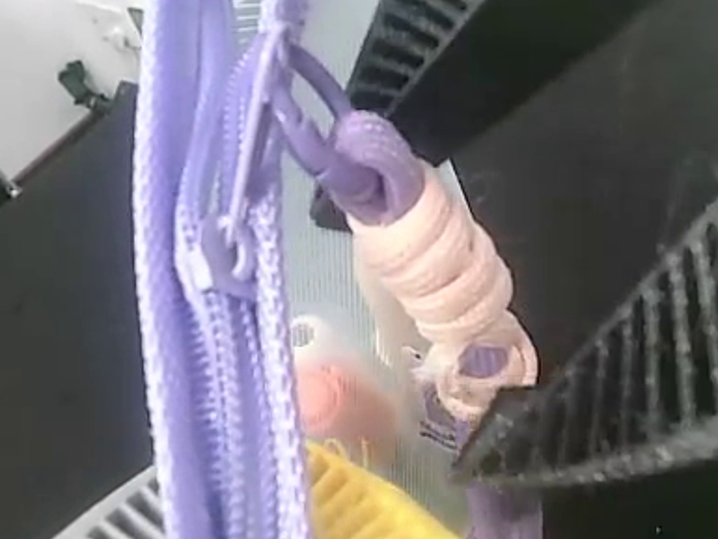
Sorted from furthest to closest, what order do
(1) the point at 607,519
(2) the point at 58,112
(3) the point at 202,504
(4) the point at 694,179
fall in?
(2) the point at 58,112
(4) the point at 694,179
(1) the point at 607,519
(3) the point at 202,504

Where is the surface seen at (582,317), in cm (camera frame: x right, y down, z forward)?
(8.3, 1.8, 31.8)

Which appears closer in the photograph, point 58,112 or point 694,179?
point 694,179

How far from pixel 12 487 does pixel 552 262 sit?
0.242m

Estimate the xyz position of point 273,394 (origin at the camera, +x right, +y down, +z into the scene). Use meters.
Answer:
(-0.011, 0.015, 0.104)

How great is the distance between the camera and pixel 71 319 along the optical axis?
40.8 centimetres

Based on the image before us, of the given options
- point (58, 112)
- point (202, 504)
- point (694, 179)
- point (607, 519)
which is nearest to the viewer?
point (202, 504)

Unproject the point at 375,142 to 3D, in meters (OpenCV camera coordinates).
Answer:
(0.002, -0.018, 0.123)

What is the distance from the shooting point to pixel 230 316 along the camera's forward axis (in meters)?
0.104

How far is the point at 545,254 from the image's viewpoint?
34.2 centimetres

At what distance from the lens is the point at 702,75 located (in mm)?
378

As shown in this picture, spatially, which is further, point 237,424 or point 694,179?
point 694,179

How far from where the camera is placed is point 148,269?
0.104 metres

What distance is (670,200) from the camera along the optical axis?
34.0 centimetres

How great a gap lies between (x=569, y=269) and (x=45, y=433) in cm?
23.2

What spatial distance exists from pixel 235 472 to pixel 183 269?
26 mm

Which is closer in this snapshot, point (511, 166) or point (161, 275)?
point (161, 275)

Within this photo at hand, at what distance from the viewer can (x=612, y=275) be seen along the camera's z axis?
0.326 m

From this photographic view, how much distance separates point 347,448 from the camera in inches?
6.63

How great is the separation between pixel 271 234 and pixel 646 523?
19.9cm

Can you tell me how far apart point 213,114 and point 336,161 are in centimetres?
2.2

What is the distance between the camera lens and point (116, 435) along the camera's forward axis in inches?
13.84

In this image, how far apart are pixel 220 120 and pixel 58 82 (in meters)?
1.233
